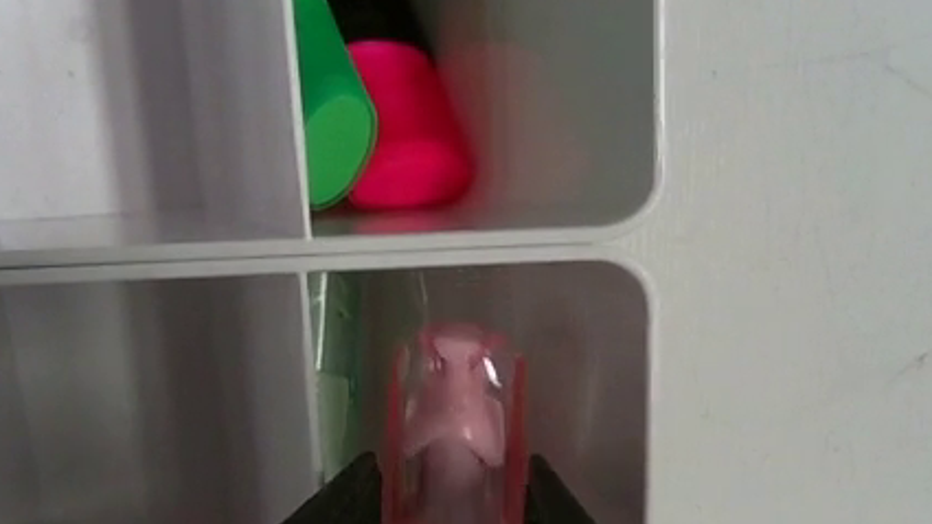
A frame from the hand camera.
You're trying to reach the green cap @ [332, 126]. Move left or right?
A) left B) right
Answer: A)
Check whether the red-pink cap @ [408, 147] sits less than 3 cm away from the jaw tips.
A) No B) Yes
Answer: A)
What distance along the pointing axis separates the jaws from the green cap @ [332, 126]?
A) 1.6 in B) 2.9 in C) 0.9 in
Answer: A)
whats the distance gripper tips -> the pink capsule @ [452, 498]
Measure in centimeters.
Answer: 0.9 cm
